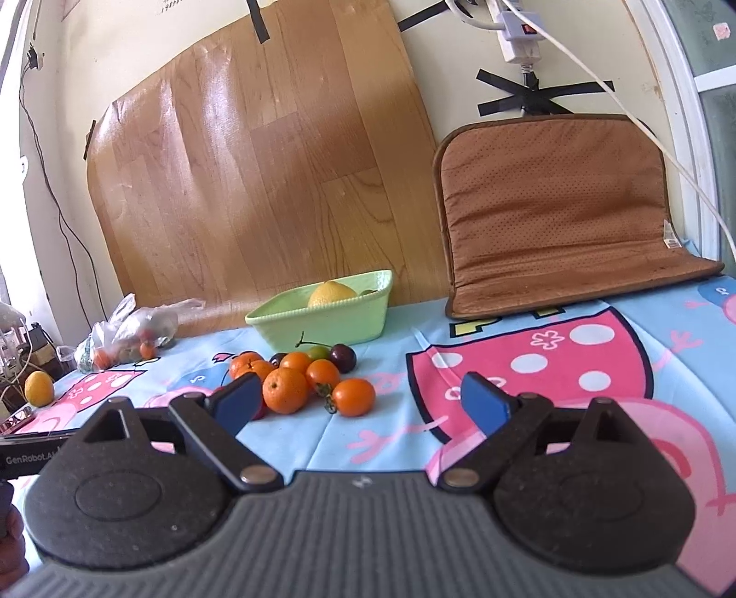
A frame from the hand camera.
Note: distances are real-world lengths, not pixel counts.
Measured point to point, point 145,298 and point 573,135 are 87.9 cm apart.
Out of point 145,298 and point 483,292, the one further from the camera is point 145,298.
The camera sees point 434,256 at a depth of 49.5 cm.
From the lens, point 554,248 is about 42.1 cm away.
Looking through the camera, point 361,152 is about 45.7 cm away.
Seen from the camera, point 461,101 lies at a depth of 41.5 cm.
Looking through the camera, point 573,135 is about 36.9 cm away.
